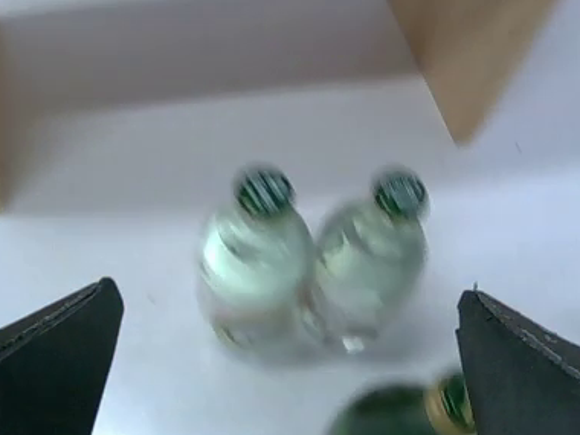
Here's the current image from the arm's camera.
How far away does the surface at [161, 342] sit from the point where this was shot? No need to be exact.

16 inches

How far is the surface at [83, 20] located from the surface at [99, 115]? No need to be exact.

4 inches

what depth is the surface at [99, 115] at
No need to be exact.

19 inches

Of the surface at [559, 354] and the surface at [17, 122], which is a longer way from the camera?

the surface at [17, 122]

Measured from the camera, is the surface at [223, 318] farther than the surface at [290, 370]? Yes or no?

no

